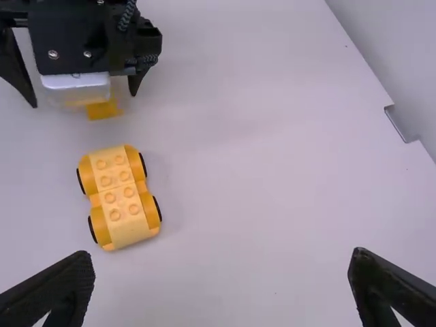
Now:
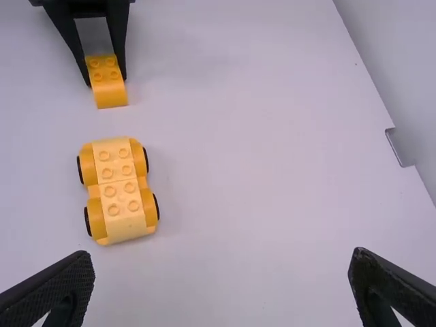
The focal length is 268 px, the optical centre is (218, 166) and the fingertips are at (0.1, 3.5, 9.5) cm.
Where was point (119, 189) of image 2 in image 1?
[118, 195]
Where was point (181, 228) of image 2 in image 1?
[183, 228]
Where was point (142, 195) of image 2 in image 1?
[141, 198]
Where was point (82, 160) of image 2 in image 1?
[82, 172]
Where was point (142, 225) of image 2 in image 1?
[144, 228]
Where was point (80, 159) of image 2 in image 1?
[80, 171]
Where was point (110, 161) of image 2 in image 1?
[107, 168]
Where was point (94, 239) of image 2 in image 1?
[100, 246]
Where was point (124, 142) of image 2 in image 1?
[119, 149]
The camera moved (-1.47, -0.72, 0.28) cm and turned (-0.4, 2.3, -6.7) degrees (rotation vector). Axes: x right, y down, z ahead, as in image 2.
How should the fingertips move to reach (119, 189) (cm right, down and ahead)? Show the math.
Same point in image 1: (118, 195)
Lens distortion: small
Without the rotation = (118, 195) rotated by (0.4, -2.3, 6.7) degrees = (103, 181)
Parallax in x = 103 − 119 = -16 px
Pixels from centre = 103 − 218 = -115 px
Depth = (focal length × move right − pixels from centre × move ahead) ÷ parallax = (268 × (-1.47) − (-115) × 0.28) ÷ (-16) = (-393.96 − (-32.2)) ÷ (-16) = -361.76 ÷ (-16) = 22.6 cm
Right of the camera = (x − centre x) × depth ÷ focal length = (119 − 218) × 22.6 ÷ 268 = -8.3 cm
Down from the camera = (y − centre y) × depth ÷ focal length = (189 − 166) × 22.6 ÷ 268 = 1.9 cm
From the fingertips = (right, down, depth) − fingertips = (-8.3, 1.9, 22.6) − (0.1, 3.5, 9.5) = (-8.4, -1.6, 13.1) cm
Between the fingers? no
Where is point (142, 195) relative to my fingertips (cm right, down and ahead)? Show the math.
Same point in image 1: (141, 198)
Lens distortion: small
Without the rotation = (141, 198) rotated by (0.4, -2.3, 6.7) degrees = (126, 187)
Parallax in x = 126 − 142 = -16 px
Pixels from centre = 126 − 218 = -92 px
Depth = (focal length × move right − pixels from centre × move ahead) ÷ parallax = (268 × (-1.47) − (-92) × 0.28) ÷ (-16) = (-393.96 − (-25.76)) ÷ (-16) = -368.2 ÷ (-16) = 23.0 cm
Right of the camera = (x − centre x) × depth ÷ focal length = (142 − 218) × 23.0 ÷ 268 = -6.5 cm
Down from the camera = (y − centre y) × depth ÷ focal length = (195 − 166) × 23.0 ÷ 268 = 2.5 cm
From the fingertips = (right, down, depth) − fingertips = (-6.5, 2.5, 23.0) − (0.1, 3.5, 9.5) = (-6.6, -1.0, 13.5) cm
Between the fingers? no
